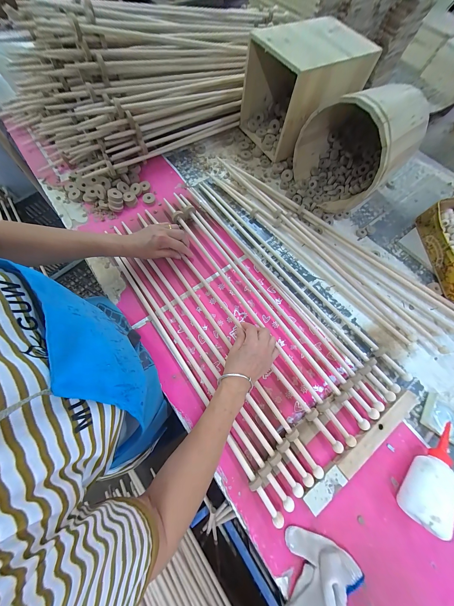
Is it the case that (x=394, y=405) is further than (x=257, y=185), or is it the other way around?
(x=257, y=185)

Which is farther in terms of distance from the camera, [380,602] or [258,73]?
[258,73]

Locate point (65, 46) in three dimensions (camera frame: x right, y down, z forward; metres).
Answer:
(-0.388, -0.615, 0.471)

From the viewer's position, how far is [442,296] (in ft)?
1.561

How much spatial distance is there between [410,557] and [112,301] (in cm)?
71.5

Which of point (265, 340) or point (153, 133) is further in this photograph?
point (153, 133)

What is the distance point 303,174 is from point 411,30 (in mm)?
1239

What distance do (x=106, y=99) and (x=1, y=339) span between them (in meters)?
0.617

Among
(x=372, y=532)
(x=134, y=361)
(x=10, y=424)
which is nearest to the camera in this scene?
(x=10, y=424)

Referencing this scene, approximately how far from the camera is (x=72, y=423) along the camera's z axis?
0.609ft

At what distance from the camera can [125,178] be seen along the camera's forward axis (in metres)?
0.550

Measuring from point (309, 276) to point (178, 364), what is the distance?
0.381m

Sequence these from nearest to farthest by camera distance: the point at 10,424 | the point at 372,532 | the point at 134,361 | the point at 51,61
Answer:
1. the point at 10,424
2. the point at 134,361
3. the point at 372,532
4. the point at 51,61

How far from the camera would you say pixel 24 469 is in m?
0.146

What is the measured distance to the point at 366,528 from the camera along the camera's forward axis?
335 mm

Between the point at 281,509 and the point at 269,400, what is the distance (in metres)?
0.166

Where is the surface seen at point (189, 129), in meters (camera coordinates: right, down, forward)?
(-0.112, -0.521, 0.588)

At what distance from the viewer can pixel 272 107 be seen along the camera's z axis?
2.059 ft

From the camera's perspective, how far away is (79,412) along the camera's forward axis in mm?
192

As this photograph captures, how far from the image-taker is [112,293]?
0.465 m

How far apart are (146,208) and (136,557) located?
2.109ft

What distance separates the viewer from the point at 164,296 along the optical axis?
463 millimetres

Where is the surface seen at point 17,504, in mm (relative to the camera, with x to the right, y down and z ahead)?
(-143, 138, 134)
